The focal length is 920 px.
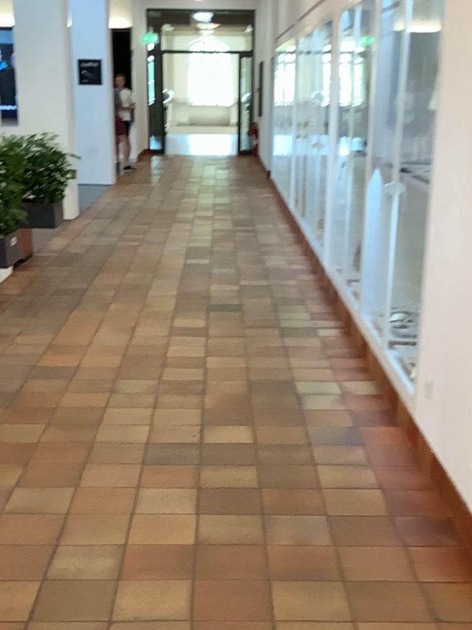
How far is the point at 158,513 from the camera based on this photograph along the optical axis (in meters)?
3.48

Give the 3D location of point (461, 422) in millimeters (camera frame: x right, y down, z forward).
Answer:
(859, 411, 3476)

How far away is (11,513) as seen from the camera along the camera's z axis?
345 centimetres

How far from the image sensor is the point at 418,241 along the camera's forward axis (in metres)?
4.55

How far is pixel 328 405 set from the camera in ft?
15.7

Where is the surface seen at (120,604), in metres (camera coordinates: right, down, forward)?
(-0.37, 0.92, 2.86)

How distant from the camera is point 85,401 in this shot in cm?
475

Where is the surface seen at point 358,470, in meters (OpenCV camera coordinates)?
(0.53, 0.67, 3.94)

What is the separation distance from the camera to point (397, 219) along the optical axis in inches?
193

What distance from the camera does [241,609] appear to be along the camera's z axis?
2.85 meters

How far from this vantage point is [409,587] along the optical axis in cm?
298

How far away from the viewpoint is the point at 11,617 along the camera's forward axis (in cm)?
277
